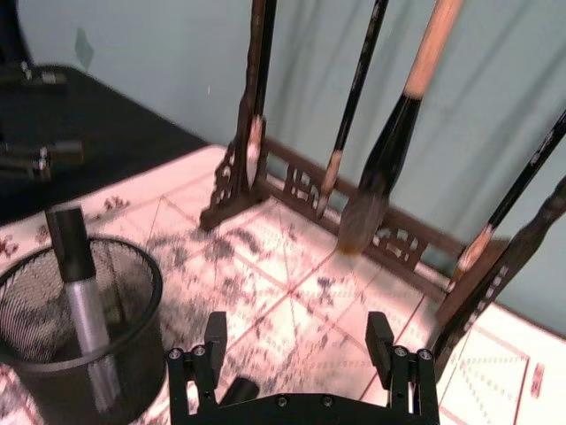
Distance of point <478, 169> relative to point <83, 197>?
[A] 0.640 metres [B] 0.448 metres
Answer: B
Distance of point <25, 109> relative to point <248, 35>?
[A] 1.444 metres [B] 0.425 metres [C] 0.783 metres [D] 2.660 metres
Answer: B
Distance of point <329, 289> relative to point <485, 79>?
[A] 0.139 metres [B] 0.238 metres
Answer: B
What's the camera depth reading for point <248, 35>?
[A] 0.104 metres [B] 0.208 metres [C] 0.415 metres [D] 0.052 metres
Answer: C
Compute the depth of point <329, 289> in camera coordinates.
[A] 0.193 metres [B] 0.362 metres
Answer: B
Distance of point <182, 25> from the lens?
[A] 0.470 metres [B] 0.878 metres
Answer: A
